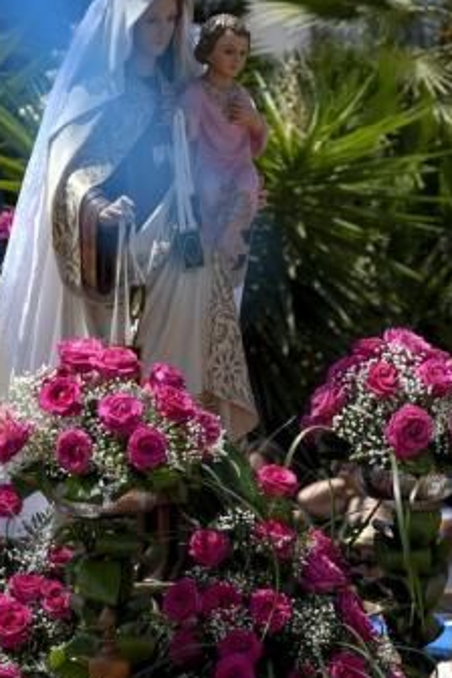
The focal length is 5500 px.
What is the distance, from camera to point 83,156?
16.1 m

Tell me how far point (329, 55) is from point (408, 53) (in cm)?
175

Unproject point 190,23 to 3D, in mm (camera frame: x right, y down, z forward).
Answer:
(-106, -946, 16491)

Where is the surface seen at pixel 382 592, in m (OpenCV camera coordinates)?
(0.44, 0.71, 15.49)

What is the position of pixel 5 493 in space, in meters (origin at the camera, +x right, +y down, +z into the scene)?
(-0.58, 0.41, 14.48)

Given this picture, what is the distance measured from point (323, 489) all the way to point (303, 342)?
11.8 m

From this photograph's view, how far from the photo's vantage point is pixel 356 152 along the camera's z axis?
2994 cm

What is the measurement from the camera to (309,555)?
14646mm

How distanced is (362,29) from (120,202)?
65.1ft

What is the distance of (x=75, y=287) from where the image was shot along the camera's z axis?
1609cm

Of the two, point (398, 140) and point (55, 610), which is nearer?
point (55, 610)

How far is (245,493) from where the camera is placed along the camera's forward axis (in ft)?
48.1

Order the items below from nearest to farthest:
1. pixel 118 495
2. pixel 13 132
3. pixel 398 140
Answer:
pixel 118 495 → pixel 13 132 → pixel 398 140

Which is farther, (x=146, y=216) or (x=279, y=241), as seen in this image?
(x=279, y=241)

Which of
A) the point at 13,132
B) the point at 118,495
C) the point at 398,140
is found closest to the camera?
the point at 118,495

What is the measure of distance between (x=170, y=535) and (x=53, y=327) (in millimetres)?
1642

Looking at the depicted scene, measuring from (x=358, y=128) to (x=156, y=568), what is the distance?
53.4 feet

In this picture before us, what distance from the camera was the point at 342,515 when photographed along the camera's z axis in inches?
619

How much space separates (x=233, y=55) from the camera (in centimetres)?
1641

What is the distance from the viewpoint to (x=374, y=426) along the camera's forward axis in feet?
49.7

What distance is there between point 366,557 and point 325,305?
50.2ft

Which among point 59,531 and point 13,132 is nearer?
point 59,531

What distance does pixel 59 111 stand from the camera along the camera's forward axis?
16.3m
